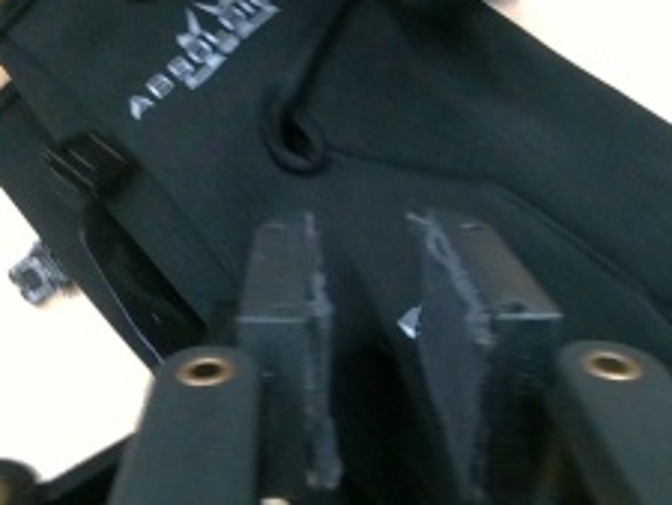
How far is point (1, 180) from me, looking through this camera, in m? 0.153 m
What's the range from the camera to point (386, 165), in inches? 5.3 in
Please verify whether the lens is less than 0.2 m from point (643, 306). Yes
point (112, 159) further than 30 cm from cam No
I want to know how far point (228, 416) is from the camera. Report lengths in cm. 6.2 cm
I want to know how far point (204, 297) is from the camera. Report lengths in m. 0.116 m
